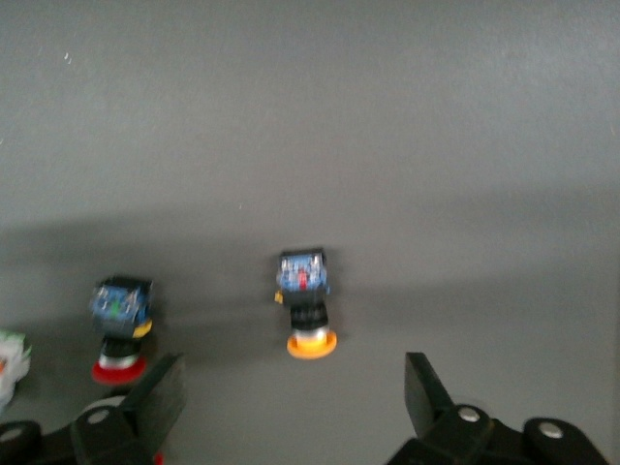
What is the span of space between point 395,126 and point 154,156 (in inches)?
7.16

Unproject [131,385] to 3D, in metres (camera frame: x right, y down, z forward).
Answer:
(-0.159, 0.132, 0.325)

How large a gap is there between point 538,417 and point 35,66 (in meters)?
0.489

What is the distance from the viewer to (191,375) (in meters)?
0.323

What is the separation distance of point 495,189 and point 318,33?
0.172 meters

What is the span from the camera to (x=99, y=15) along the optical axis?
263mm

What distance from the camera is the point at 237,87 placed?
0.270 meters

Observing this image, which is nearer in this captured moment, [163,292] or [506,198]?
[506,198]

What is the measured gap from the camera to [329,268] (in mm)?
298

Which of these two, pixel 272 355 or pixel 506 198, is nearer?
pixel 506 198

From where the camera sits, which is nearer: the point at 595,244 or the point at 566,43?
the point at 566,43

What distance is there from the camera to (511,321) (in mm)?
302

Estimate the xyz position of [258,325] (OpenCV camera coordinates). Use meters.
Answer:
(-0.045, 0.076, 0.311)

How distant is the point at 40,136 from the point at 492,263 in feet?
1.187

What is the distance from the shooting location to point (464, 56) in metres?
0.261

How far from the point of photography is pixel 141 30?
264mm

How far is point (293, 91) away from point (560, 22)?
0.619ft

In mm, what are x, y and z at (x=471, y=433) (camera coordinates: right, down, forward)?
(41, 51, 95)

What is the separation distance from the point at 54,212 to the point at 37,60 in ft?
0.368

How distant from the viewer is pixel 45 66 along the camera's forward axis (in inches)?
10.68

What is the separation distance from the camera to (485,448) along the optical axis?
0.093 m
